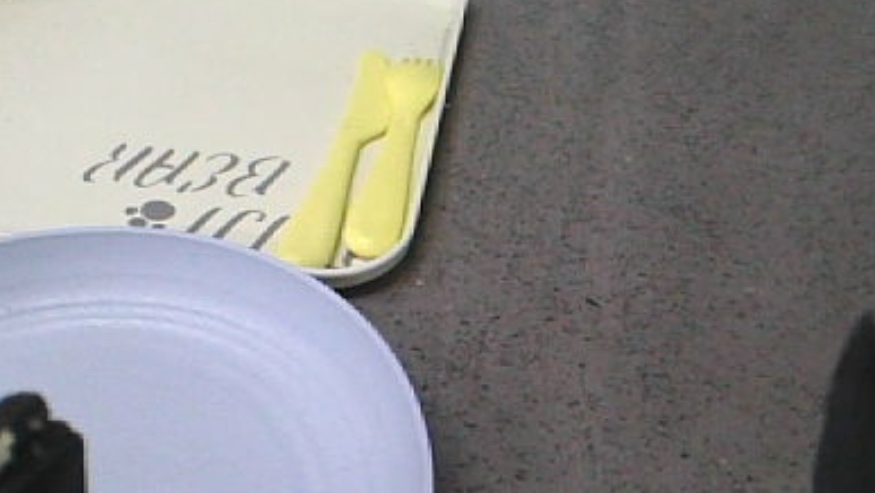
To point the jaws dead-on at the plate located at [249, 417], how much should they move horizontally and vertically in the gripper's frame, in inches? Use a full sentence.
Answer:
Aligning the claw with the plate located at [249, 417] in the gripper frame takes 2.4 inches left and 5.3 inches down.
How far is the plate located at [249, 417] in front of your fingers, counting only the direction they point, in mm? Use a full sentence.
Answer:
Moving straight along its axis, the tool tip reaches the level of the plate located at [249, 417] after 211 millimetres.
